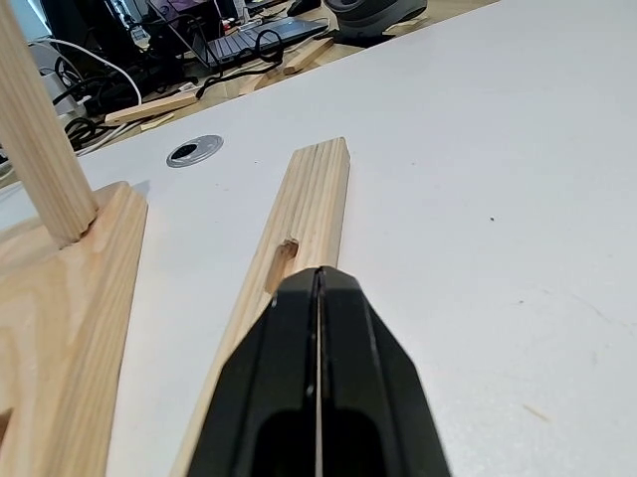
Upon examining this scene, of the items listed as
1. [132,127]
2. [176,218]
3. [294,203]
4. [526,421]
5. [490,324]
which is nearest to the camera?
[526,421]

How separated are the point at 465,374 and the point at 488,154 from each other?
0.14 meters

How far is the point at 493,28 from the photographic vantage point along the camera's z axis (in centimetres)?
33.2

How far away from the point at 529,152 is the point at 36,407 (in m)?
0.25

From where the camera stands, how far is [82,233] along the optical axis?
0.18 meters

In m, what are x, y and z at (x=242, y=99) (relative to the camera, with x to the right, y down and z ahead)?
(-0.094, -0.194, 0.376)

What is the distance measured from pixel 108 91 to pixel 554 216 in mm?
724

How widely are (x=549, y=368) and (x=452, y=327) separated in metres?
0.03

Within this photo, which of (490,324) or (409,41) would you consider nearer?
(490,324)

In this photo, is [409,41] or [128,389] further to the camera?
[409,41]

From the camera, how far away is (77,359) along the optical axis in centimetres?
11.8

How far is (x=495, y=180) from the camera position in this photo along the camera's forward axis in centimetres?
16.4

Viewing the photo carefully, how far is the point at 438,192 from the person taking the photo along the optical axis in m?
0.17

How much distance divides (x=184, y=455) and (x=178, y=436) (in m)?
0.01

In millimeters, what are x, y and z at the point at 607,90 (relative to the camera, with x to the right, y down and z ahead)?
(192, -109, 196)

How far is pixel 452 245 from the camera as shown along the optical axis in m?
0.14

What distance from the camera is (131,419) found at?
0.392 ft

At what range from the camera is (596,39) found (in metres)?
0.26

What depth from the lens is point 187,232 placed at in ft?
0.67

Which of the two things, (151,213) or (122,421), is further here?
(151,213)

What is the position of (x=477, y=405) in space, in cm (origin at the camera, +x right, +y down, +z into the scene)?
(5.0, 4.7, 9.5)

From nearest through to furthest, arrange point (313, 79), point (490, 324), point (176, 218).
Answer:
1. point (490, 324)
2. point (176, 218)
3. point (313, 79)

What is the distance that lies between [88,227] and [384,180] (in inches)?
7.19
